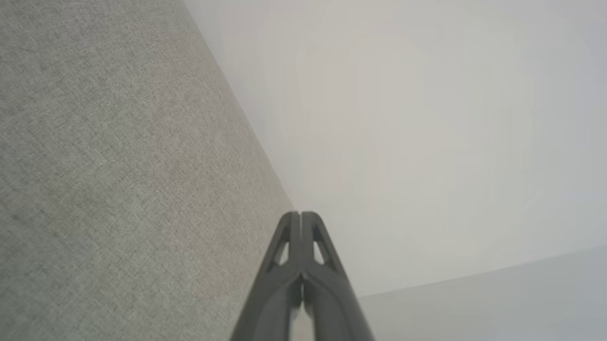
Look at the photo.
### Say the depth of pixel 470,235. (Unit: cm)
About 71.7 cm from the camera.

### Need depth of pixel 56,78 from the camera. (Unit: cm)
It's 17.2 cm away.

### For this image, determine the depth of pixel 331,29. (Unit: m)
Roughly 0.513 m.

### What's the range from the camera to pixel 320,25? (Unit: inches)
Around 20.2 in.

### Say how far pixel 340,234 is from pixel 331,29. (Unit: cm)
My estimate is 45.0 cm.

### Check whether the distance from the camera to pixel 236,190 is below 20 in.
Yes.

